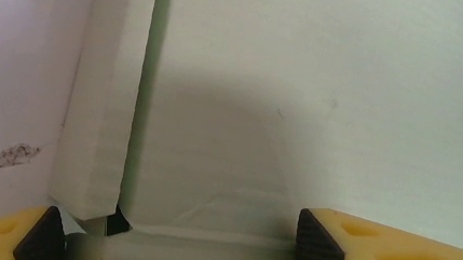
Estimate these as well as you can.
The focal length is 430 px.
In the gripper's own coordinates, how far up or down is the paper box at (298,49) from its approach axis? 1.2 inches up
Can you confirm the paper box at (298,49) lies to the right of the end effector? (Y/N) Y
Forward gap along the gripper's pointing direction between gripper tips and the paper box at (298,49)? 1.1 inches
